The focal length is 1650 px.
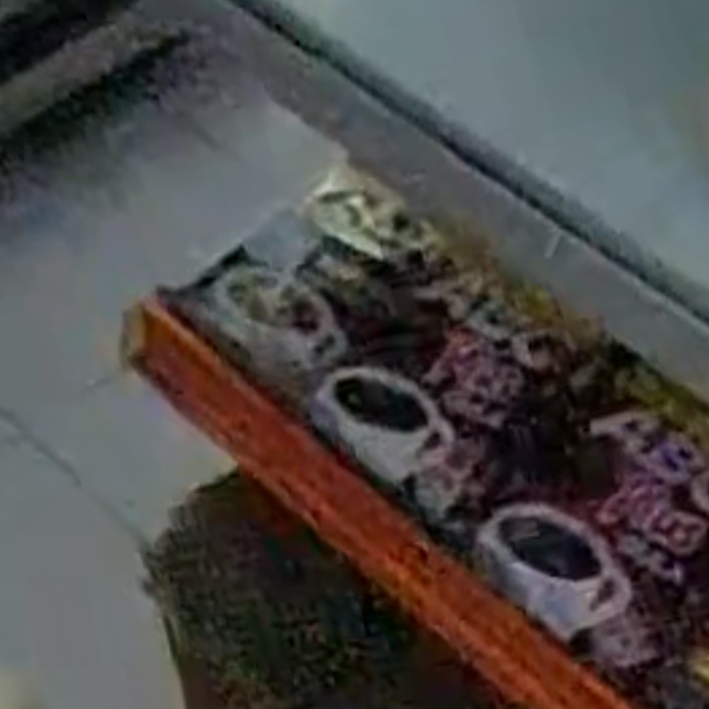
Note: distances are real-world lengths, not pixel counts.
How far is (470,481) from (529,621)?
5.3cm

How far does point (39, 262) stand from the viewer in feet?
2.856

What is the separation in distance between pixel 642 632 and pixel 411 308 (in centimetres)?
15.4

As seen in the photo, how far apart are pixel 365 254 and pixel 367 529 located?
12.1cm

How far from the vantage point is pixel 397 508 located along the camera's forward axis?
1.931ft

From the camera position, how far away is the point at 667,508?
1.852 ft

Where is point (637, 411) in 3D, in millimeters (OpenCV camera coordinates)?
(99, 20, 575)

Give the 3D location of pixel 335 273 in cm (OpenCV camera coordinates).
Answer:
(-0.7, -3.2, 66.0)

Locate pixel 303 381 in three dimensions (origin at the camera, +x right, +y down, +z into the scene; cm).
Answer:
(-1.9, 1.0, 61.3)

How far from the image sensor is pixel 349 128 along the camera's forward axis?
0.456 m

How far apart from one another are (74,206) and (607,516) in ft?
1.203

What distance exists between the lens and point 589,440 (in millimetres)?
576

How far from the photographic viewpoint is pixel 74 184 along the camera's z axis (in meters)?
0.806

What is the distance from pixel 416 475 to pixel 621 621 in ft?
0.293

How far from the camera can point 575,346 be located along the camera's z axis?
1.934 feet

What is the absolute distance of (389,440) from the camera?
59.3 cm

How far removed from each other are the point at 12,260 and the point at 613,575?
448 millimetres

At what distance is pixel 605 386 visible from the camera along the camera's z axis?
1.912 feet
